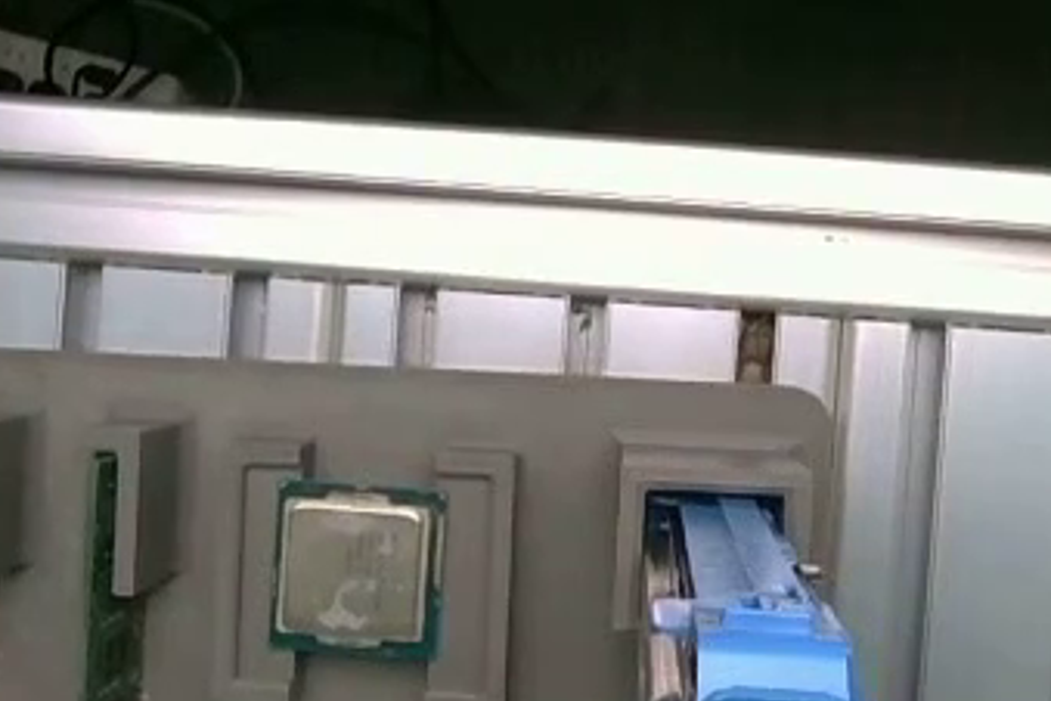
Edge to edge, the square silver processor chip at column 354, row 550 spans 3.3 cm.
